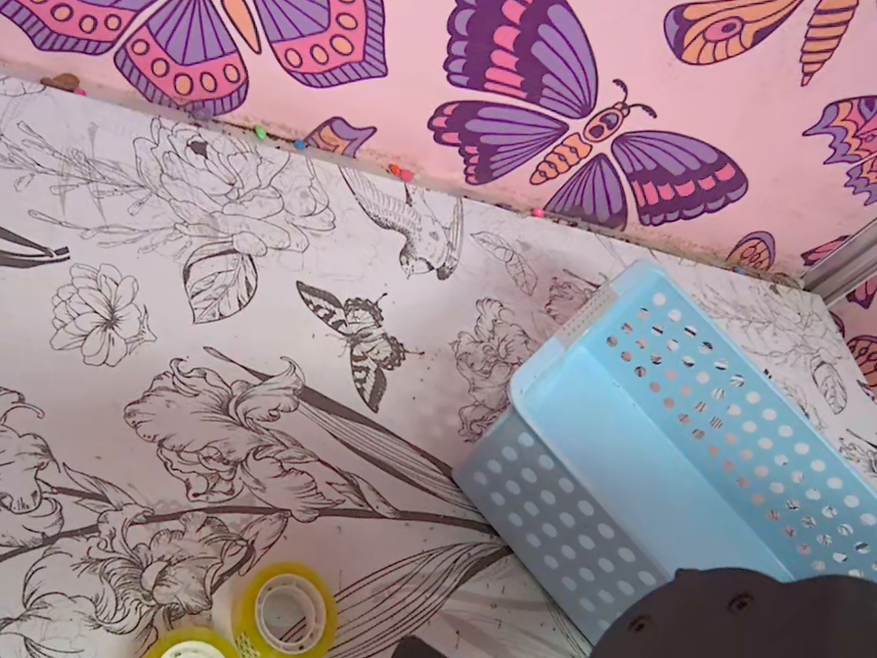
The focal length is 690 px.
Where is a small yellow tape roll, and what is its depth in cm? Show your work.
Position in the image: (288, 613)
Opposite edges: (244, 645), (329, 589)
Size in the image = √((329 − 244)² + (645 − 589)²) = 102 px
Physical size ≈ 4.7 cm
Distance = focal length × physical size ÷ size in the image = 690 × 4.7 ÷ 102 = 31.8 cm
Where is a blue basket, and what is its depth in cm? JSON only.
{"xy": [649, 464], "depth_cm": 49.7}
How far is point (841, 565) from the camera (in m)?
0.459
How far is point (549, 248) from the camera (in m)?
0.578
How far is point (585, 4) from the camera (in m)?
0.486
